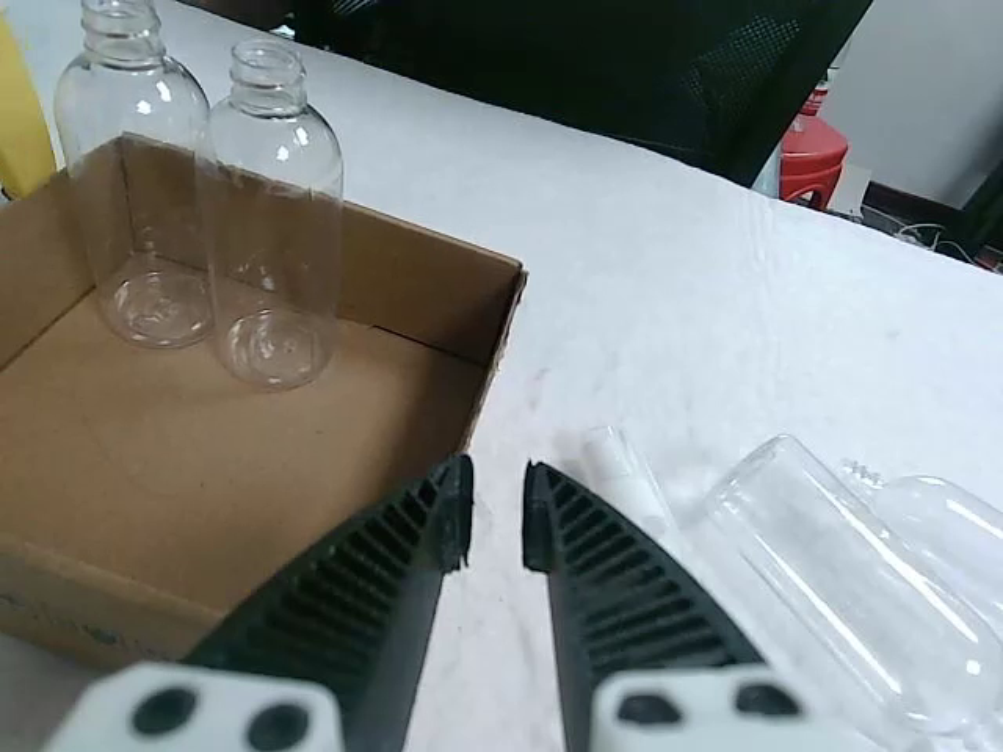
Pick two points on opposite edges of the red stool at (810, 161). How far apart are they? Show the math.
Actual size ≈ 16.3 cm
Endpoints: (802, 194), (821, 120)
Apparent size = √((821 - 802)² + (194 - 120)²) = 76 px
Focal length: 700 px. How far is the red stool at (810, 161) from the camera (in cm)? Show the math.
Depth = focal length × actual size / apparent size = 700 × 16.3 / 76 = 150.1 cm
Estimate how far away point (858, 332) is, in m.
0.368
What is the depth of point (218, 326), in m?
0.256
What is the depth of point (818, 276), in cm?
39.7
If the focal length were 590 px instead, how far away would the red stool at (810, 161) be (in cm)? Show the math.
Depth = focal length × actual size / apparent size = 590 × 16.3 / 76 = 126.5 cm
